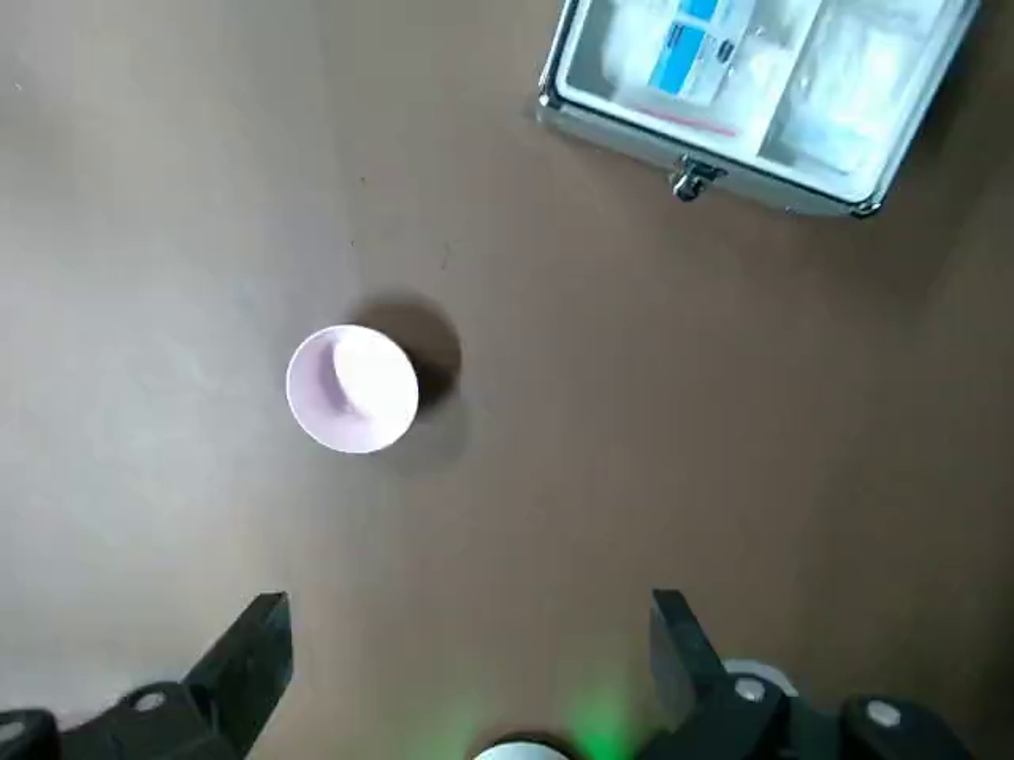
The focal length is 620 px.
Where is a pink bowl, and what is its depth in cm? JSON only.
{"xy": [350, 379], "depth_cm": 59.4}
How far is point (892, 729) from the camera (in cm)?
8.5
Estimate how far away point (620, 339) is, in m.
0.576
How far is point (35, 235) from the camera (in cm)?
56.1
